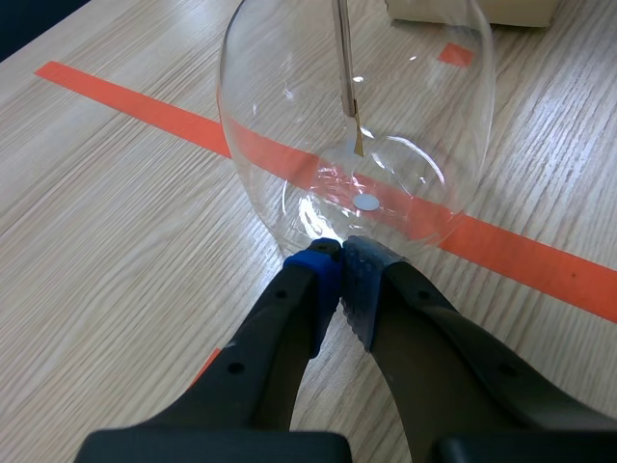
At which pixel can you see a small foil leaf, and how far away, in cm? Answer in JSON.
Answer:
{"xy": [359, 142], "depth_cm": 19.3}

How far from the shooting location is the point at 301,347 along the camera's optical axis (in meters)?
0.09

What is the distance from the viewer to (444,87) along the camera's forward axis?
204 mm

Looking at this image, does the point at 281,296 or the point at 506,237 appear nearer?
the point at 281,296

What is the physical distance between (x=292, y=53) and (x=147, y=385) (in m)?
0.21

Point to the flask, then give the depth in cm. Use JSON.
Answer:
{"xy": [289, 116], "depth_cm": 21.7}

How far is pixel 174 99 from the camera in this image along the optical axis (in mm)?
254

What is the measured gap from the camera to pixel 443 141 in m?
0.18

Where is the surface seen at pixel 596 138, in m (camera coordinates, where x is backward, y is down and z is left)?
(-0.166, -0.045, -0.126)

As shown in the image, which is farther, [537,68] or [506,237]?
[537,68]

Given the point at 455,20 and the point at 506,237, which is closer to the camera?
the point at 506,237

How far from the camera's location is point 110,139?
245 millimetres

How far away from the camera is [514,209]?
15.6 cm

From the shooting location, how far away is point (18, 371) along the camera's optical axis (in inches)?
6.57

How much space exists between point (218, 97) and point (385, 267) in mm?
189

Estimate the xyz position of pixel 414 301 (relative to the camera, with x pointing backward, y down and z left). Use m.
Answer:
(-0.087, 0.014, -0.023)

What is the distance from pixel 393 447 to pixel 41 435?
0.14 m

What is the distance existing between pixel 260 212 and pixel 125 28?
0.876ft

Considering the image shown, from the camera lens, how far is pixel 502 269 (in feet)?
0.47
